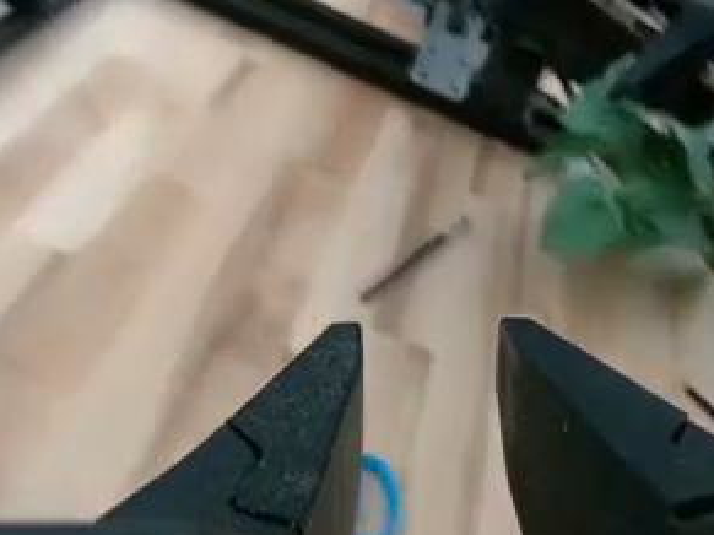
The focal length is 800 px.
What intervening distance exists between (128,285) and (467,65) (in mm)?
421

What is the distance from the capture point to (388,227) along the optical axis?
58.6 cm

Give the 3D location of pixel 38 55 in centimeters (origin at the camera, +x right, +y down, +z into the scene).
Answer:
(-23.9, -15.9, 58.4)

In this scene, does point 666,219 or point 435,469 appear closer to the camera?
point 435,469

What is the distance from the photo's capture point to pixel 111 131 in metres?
0.55

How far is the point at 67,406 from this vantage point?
40.3 centimetres

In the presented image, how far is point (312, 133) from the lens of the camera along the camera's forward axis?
2.074 ft

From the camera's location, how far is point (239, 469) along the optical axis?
66 millimetres

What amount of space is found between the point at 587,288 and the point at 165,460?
35.5 centimetres

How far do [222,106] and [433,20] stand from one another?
27.8 centimetres

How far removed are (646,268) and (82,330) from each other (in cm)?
45.2

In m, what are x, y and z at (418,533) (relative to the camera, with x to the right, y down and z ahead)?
(0.032, 0.138, 0.422)

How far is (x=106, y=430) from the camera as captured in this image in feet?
1.32

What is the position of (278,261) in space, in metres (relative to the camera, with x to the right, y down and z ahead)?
(-0.051, -0.005, 0.524)

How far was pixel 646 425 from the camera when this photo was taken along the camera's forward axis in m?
0.07

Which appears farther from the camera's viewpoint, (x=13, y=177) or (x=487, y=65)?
(x=487, y=65)

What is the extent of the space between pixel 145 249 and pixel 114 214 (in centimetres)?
3.4

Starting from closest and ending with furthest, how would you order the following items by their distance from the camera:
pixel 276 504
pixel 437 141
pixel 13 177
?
pixel 276 504
pixel 13 177
pixel 437 141

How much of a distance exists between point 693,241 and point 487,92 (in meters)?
0.23

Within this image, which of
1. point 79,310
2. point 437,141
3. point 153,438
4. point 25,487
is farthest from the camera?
point 437,141

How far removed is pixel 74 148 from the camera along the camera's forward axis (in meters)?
0.53

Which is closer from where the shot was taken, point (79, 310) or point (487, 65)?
point (79, 310)

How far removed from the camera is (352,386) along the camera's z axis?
0.09 m
